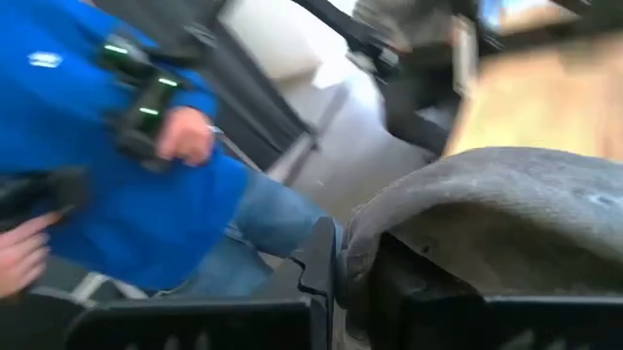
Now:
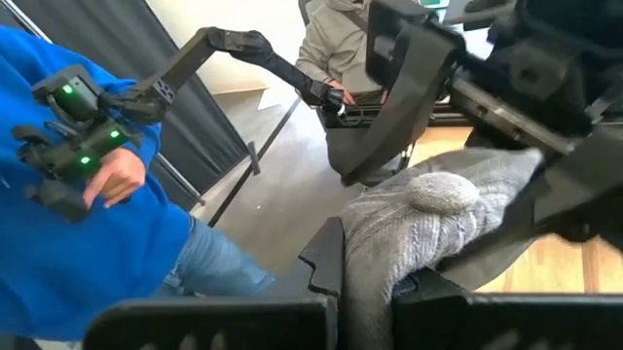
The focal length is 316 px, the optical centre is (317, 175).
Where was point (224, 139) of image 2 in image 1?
[282, 119]
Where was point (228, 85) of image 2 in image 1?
[285, 68]
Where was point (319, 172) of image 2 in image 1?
[379, 144]
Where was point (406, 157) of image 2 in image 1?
[465, 96]
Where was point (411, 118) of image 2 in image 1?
moved
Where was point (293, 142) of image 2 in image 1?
[351, 117]
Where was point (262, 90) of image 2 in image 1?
[314, 67]
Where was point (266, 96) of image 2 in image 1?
[322, 74]
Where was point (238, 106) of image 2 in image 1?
[296, 87]
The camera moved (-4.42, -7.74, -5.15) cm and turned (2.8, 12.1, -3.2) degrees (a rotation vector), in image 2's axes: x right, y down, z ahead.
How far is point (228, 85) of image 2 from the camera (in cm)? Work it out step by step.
Same point in image 1: (285, 68)
Lens distortion: small
Corrected for the turn = (285, 68) rotated by (-2.8, -12.1, 3.2) degrees = (222, 77)
Disparity in y = 77 - 85 = -8 px, too small to triangulate
Estimated depth ≈ 374.8 cm
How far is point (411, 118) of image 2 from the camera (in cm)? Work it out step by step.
Same point in image 1: it moved, so can't triangulate
Estimated depth ≈ 14.5 cm
